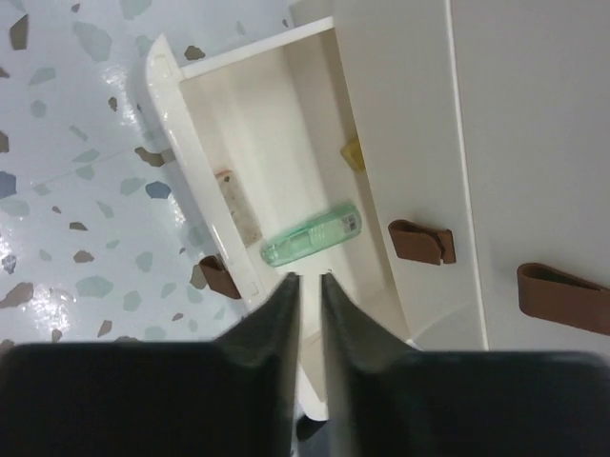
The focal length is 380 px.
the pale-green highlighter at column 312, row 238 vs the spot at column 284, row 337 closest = the spot at column 284, row 337
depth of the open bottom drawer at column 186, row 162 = 18.1 centimeters
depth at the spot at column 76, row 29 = 20.4 centimeters
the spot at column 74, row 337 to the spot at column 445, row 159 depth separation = 8.3 centimeters
